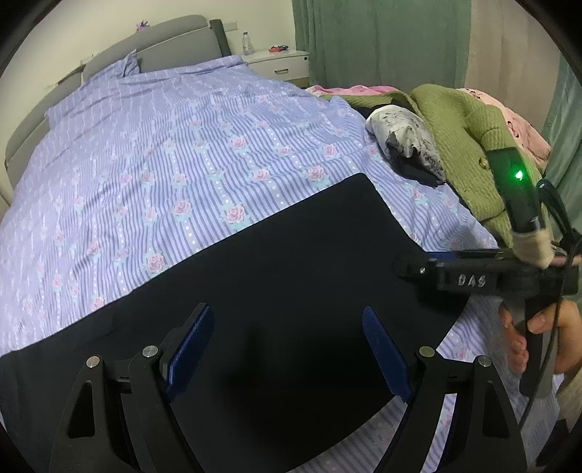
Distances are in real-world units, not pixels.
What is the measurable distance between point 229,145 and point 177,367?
30.6 cm

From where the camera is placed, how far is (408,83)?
2.596 feet

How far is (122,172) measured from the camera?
0.30 m

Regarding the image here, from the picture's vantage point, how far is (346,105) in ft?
1.13

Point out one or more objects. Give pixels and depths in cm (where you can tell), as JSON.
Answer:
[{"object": "nightstand", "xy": [280, 61], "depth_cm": 116.1}, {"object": "white-and-black garment", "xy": [400, 131], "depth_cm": 23.3}, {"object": "purple striped floral cover", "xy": [174, 153], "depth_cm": 30.3}, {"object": "green knit cardigan", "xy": [469, 138]}, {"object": "black pants", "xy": [276, 276], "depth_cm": 19.1}]

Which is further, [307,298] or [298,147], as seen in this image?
[298,147]

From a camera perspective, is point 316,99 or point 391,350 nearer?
point 391,350

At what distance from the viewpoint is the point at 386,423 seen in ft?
0.41

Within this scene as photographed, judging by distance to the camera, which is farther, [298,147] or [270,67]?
[270,67]

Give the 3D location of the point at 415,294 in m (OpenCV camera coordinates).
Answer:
(0.114, 0.042, 0.176)

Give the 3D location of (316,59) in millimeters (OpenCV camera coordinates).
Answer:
(187, -1276, 1118)

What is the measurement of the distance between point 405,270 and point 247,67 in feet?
3.39

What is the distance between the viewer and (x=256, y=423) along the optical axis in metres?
0.13

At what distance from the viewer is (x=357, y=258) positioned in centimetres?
19.7

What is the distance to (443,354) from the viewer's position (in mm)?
148

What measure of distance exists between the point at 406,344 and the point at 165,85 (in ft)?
3.62

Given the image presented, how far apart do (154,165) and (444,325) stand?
43.0 centimetres

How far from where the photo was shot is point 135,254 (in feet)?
0.70
